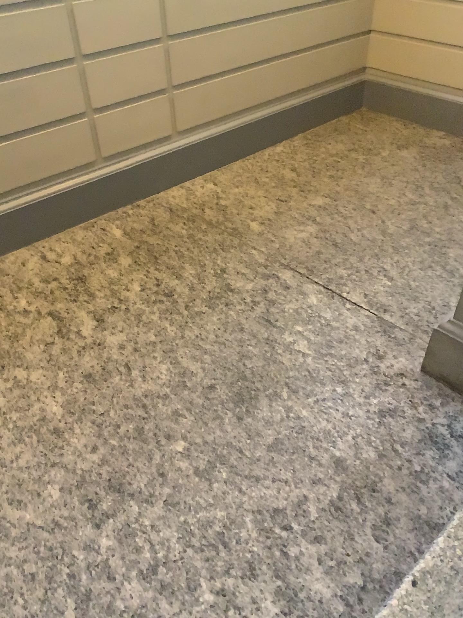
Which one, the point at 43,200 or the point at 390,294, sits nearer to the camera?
the point at 390,294

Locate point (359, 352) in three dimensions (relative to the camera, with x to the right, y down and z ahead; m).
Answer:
(0.59, 0.23, 2.36)

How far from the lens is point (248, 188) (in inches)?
144

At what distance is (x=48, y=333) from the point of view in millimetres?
2521

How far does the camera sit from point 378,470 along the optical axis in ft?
6.15

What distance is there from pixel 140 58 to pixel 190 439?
236cm

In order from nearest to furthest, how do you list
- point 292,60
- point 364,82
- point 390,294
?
point 390,294 < point 292,60 < point 364,82

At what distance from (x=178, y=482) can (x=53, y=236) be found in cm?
194

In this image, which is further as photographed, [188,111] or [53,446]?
[188,111]

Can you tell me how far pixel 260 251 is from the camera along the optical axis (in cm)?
305

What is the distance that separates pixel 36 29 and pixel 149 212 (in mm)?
1214

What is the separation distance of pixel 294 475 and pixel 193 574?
0.49m

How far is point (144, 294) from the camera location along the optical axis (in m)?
2.74

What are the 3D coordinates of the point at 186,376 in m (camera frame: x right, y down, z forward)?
(-0.20, 0.33, 2.27)

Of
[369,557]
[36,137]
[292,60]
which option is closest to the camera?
[369,557]

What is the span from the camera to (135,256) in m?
3.03

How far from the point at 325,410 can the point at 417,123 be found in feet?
10.9

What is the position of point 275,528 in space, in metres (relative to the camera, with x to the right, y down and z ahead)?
(0.15, 0.76, 1.72)

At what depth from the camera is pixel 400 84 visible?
4461 millimetres

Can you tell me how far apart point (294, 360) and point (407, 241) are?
123 cm

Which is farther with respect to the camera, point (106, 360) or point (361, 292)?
point (361, 292)

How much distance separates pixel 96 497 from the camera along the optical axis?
1828 millimetres

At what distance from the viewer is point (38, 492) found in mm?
1849
